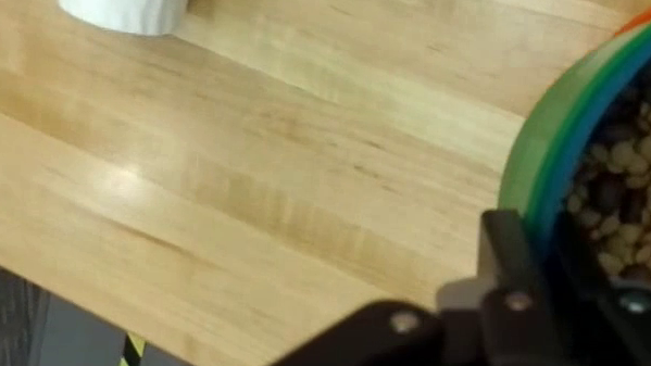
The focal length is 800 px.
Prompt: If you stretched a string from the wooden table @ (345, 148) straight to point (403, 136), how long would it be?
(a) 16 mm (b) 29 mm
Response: b

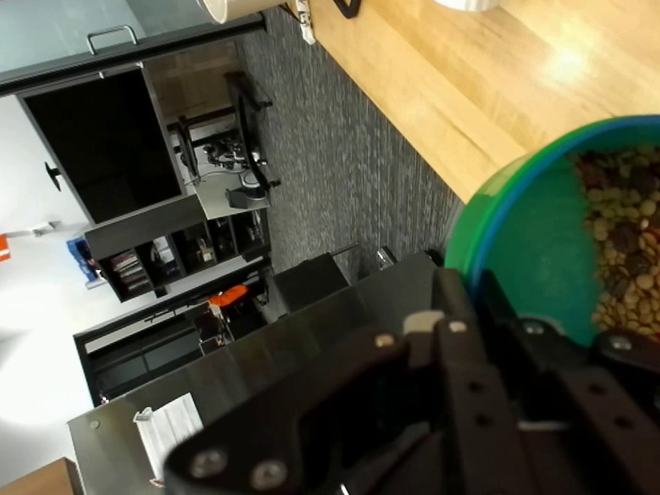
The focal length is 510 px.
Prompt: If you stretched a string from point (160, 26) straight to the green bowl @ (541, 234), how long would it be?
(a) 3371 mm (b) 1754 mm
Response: a

